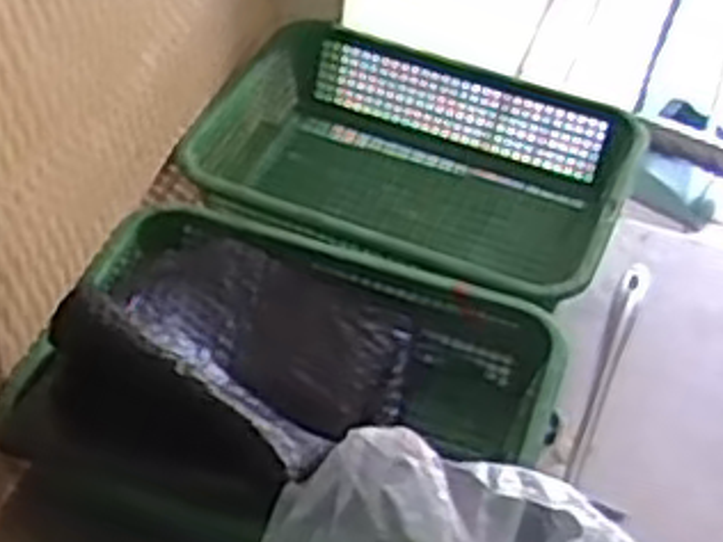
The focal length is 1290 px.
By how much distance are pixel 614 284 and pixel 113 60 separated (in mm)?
481

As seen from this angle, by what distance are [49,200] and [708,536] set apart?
52.7cm

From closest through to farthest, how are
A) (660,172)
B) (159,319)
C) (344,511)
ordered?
(344,511) < (159,319) < (660,172)

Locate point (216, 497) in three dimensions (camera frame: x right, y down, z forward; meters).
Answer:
(-0.091, 0.141, 0.800)

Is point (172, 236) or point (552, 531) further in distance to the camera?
point (172, 236)

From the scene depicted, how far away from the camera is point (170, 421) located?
0.794m

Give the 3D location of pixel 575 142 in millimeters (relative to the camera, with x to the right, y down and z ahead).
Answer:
(194, -116, 1174)

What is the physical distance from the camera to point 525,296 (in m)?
0.975

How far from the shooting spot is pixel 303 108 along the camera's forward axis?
1223mm

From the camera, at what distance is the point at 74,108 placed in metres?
0.870

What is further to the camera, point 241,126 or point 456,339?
point 241,126

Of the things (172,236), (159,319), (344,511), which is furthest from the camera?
(172,236)

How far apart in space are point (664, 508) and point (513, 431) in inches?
4.78

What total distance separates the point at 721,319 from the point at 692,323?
26mm

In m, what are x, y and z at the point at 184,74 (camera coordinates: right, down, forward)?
(-0.142, -0.157, 1.021)

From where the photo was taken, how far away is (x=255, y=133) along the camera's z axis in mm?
1217

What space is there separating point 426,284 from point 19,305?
0.308 metres

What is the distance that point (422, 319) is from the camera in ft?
3.302

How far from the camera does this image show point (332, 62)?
1.205 m

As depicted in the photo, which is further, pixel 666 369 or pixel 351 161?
pixel 351 161

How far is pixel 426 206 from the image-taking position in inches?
46.07

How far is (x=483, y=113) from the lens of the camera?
1.191m

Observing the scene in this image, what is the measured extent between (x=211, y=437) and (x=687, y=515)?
0.373 meters
